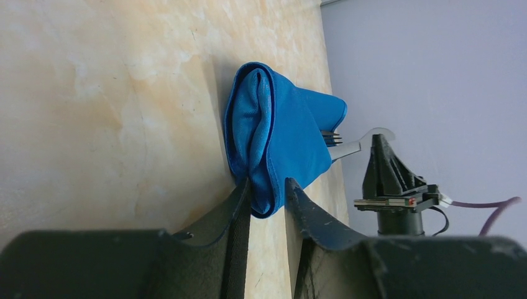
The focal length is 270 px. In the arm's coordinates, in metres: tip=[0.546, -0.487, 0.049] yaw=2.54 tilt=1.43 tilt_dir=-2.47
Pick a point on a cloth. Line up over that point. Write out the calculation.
Cloth: at (270, 108)
Spot straight below the gripper: (267, 184)
Error right in the picture ~ -0.022 m
Error up in the picture ~ 0.034 m
Picture right, in the arm's axes = (cos(yaw), sin(yaw)) = (cos(2.54), sin(2.54)) = (-0.824, 0.566)
Picture up, in the arm's axes = (-sin(yaw), cos(yaw)) = (-0.566, -0.824)
Move = error right * picture right + error up * picture up = -0.022 * (-0.824, 0.566) + 0.034 * (-0.566, -0.824) = (-0.001, -0.040) m
New position = tip + move = (0.546, -0.487) + (-0.001, -0.040) = (0.545, -0.527) m
Distance to move = sqrt((-0.001)**2 + (-0.040)**2) = 0.040 m
Already lined up (within 0.02 m)? 0.040 >= 0.02, so no
